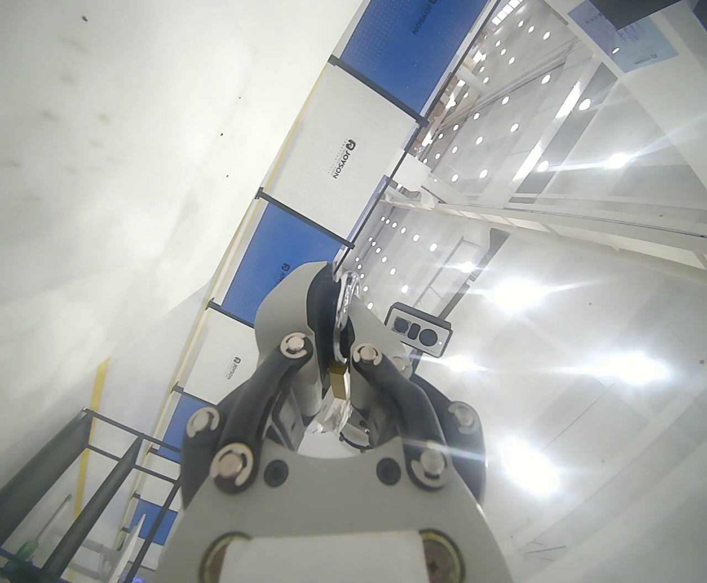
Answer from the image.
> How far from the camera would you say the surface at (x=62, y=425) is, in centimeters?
It's 145.2 cm away.
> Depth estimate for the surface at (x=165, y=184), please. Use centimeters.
21.0 cm from the camera.
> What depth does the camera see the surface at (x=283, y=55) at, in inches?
Maybe 10.5 in.
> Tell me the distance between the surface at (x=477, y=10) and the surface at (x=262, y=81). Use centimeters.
About 335.8 cm apart.
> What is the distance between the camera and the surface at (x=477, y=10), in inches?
86.9 in or so.
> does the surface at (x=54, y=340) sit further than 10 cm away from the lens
Yes.
